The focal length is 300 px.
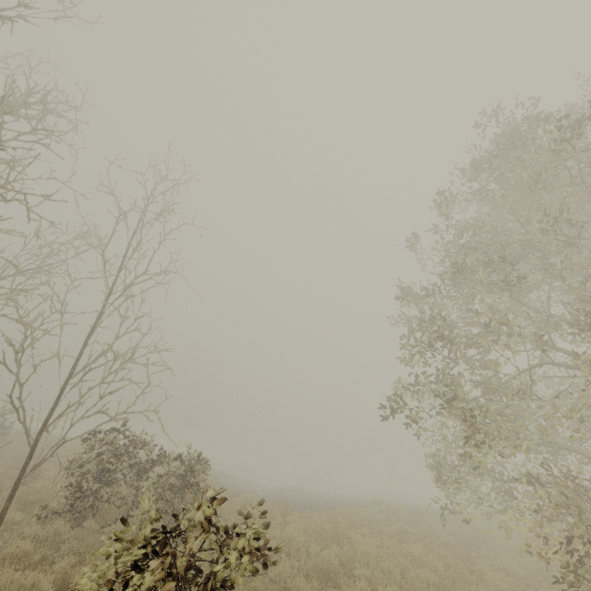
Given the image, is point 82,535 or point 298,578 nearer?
point 298,578

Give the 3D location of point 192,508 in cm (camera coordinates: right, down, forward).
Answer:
(-125, 259, 360)

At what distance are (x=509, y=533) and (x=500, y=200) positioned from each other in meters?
8.00

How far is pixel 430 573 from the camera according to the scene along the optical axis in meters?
8.16

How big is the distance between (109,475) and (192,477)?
234cm

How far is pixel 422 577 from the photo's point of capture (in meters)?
7.91

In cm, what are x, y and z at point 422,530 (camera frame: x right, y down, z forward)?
(474, 878, 1104)

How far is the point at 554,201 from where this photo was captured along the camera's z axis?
9992 millimetres

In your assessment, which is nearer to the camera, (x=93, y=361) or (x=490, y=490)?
(x=93, y=361)

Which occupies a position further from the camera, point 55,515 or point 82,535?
point 55,515

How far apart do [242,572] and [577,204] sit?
13.4 meters

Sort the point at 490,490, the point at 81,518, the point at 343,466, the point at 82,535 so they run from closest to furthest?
the point at 82,535 → the point at 81,518 → the point at 490,490 → the point at 343,466

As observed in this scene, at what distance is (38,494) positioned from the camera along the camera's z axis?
907 cm

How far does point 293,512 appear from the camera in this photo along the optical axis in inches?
431

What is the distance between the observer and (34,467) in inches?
247

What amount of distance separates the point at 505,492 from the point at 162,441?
30632mm

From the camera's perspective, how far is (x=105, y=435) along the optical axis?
9.62 metres

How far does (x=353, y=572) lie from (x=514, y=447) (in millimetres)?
5523

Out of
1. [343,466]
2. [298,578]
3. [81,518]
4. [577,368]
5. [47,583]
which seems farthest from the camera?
[343,466]

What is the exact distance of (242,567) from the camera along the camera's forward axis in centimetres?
290
